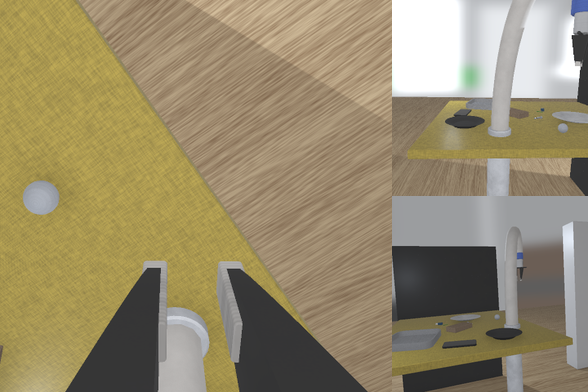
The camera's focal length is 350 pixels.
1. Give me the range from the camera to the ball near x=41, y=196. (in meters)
About 0.36m
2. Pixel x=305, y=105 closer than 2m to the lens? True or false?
True
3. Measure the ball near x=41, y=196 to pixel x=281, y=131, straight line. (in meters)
About 0.81m
